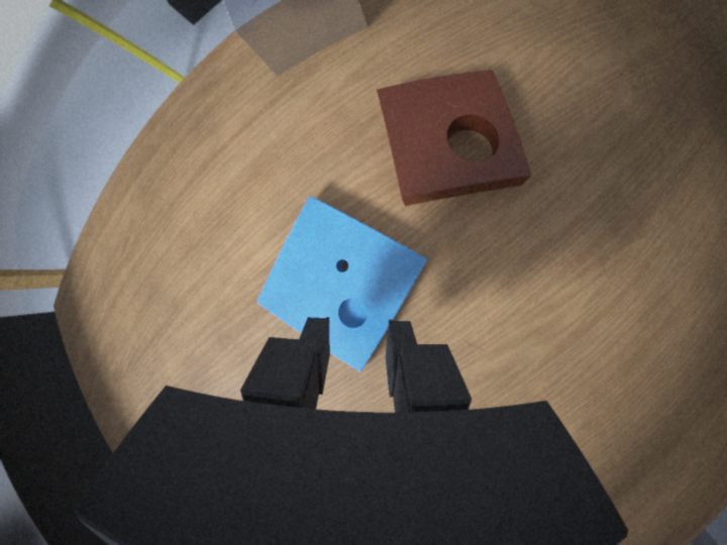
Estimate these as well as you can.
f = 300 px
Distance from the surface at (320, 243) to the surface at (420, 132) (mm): 89
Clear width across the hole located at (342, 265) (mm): 8
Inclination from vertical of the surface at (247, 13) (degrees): 89
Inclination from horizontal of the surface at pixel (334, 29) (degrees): 90
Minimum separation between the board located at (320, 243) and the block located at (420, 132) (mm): 22
